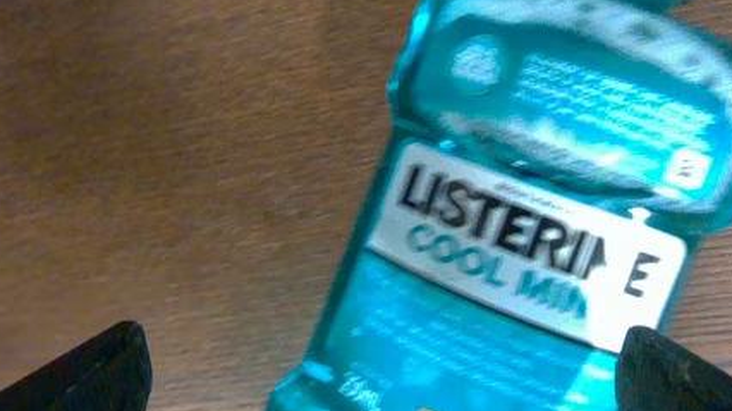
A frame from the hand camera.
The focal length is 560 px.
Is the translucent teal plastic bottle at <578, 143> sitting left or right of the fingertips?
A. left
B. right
B
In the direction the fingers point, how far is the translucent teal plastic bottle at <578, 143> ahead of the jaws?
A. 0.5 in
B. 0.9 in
B
